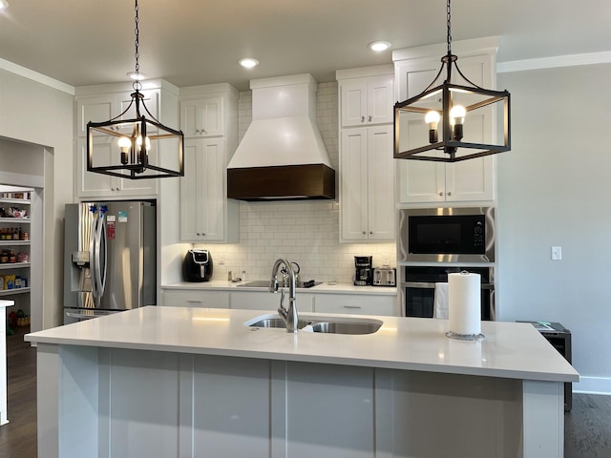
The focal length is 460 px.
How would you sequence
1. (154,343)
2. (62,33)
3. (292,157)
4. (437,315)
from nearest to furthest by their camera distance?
(154,343) < (437,315) < (62,33) < (292,157)

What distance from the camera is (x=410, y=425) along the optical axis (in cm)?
191

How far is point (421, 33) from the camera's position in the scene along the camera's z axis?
3.53 m

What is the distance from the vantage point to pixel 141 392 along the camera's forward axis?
231cm

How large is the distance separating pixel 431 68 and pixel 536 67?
1005 millimetres

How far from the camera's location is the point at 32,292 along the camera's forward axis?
19.2ft

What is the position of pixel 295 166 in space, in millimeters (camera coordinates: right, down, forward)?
(-91, -566, 4160)

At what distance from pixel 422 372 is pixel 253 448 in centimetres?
85

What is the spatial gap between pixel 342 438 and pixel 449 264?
6.77 ft

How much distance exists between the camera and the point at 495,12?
317 cm

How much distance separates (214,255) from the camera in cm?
500

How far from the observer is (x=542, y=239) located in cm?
400

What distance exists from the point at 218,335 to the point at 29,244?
22.4ft

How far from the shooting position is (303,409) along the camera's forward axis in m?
2.03

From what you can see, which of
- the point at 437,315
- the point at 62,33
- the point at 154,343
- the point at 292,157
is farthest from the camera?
the point at 292,157

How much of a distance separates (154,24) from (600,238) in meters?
3.95

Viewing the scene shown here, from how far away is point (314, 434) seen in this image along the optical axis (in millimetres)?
2012

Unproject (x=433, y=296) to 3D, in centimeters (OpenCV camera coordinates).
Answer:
(105, 55, 374)

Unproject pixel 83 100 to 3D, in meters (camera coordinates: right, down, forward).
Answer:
(-2.30, -1.33, 4.77)

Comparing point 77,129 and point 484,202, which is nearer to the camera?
point 484,202

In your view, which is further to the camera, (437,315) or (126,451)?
(437,315)

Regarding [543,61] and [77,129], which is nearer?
[543,61]

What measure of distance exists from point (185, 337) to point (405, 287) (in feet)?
7.06
